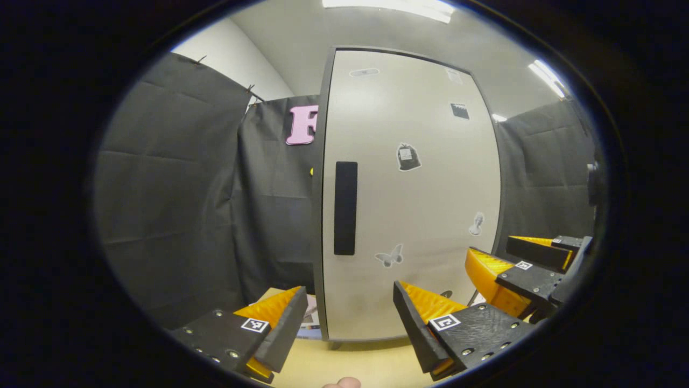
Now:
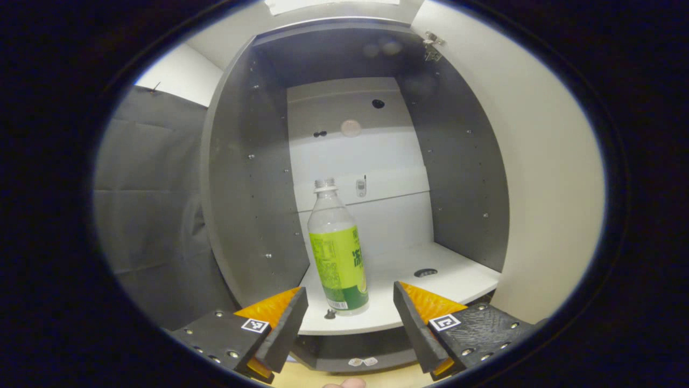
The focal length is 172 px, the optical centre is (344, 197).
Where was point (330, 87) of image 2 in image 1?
hidden
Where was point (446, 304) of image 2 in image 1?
on the gripper
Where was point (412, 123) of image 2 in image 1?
hidden
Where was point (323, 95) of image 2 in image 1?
hidden
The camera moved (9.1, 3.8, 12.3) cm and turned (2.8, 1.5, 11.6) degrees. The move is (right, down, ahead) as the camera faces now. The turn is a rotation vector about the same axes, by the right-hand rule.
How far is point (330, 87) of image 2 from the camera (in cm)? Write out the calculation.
Match in image 1: hidden, so can't triangulate
Estimated depth ~ 45.5 cm
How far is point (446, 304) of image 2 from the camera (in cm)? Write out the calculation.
Match in image 1: it moves with the camera, so can't triangulate
Estimated depth ~ 7.8 cm
